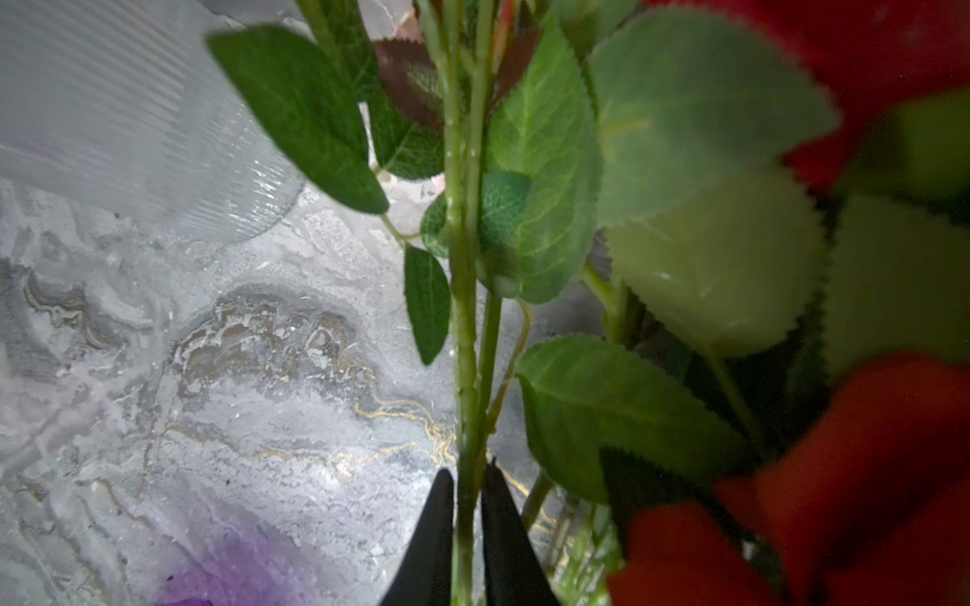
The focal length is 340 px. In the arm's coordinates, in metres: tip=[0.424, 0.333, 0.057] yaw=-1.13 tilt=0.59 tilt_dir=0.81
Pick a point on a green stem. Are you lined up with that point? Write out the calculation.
Green stem: at (735, 398)
Where the gripper would land: (464, 487)
Error right in the picture ≈ 0.062 m
Error up in the picture ≈ 0.027 m
Picture right, in the arm's axes = (cos(yaw), sin(yaw)) = (cos(-1.13), sin(-1.13)) = (0.427, -0.904)
Picture up, in the arm's axes = (-sin(yaw), cos(yaw)) = (0.904, 0.427)
Move = error right × picture right + error up × picture up = 0.062 × (0.427, -0.904) + 0.027 × (0.904, 0.427) = (0.051, -0.045) m
Goal = tip + move = (0.424, 0.333) + (0.051, -0.045) = (0.475, 0.288) m
Length of the move = √(0.051² + (-0.045)²) = 0.068 m
Lined up (within 0.02 m)? 0.068 ≥ 0.02, so no
